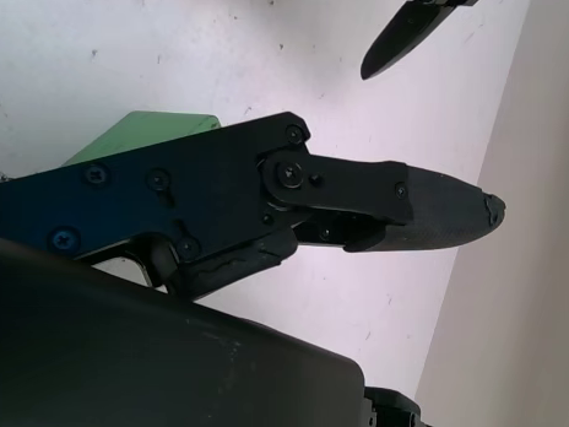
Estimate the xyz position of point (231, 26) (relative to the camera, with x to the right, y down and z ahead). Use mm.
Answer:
(-28, -101, 269)

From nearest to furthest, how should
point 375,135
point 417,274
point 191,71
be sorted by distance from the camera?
1. point 191,71
2. point 375,135
3. point 417,274

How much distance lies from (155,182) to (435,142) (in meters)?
0.52

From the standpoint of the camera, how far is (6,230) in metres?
0.07

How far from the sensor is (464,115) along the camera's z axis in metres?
0.62

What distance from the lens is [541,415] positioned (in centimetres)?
70.3

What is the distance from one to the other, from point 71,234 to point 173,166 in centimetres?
2.0

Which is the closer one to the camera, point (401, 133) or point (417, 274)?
point (401, 133)

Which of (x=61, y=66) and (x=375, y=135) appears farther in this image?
(x=375, y=135)

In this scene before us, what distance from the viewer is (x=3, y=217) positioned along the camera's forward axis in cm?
7.3

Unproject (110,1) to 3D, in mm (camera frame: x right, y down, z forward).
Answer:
(-72, -88, 212)

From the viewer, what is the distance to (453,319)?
0.81 meters

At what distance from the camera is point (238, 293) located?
0.31 m

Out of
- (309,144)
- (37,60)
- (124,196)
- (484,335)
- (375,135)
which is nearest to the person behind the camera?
(124,196)

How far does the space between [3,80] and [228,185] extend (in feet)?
0.45

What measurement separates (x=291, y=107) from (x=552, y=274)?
2.284ft

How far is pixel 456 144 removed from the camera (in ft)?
2.03

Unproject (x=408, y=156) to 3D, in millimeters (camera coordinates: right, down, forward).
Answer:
(130, -59, 499)

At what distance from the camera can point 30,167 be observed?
19.4 cm

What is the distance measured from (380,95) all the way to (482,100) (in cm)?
32.7

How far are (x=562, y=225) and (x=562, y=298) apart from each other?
0.14m

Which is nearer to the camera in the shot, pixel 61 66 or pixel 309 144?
pixel 61 66

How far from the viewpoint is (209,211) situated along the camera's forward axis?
0.284 feet
